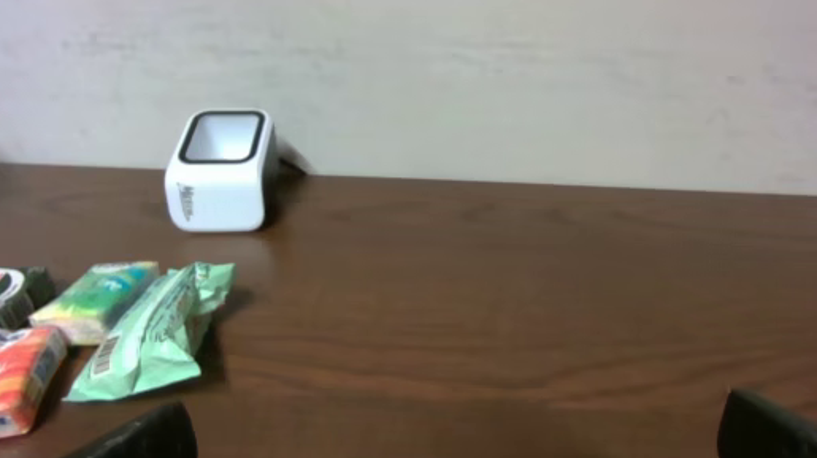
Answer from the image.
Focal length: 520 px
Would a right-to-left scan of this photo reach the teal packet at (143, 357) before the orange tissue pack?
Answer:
Yes
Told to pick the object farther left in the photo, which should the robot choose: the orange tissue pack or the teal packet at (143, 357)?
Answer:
The orange tissue pack
